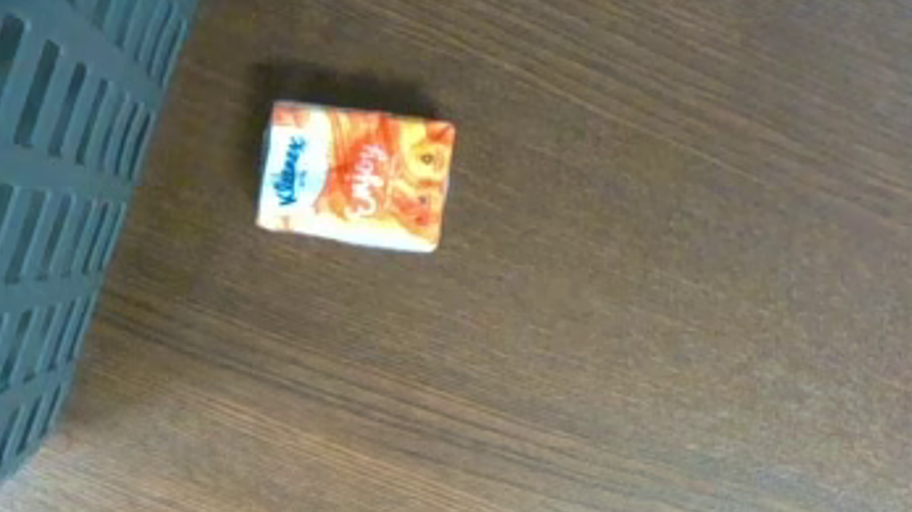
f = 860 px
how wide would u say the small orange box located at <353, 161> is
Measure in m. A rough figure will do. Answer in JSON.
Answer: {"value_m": 0.07}
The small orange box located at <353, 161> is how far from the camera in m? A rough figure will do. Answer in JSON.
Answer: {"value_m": 0.35}
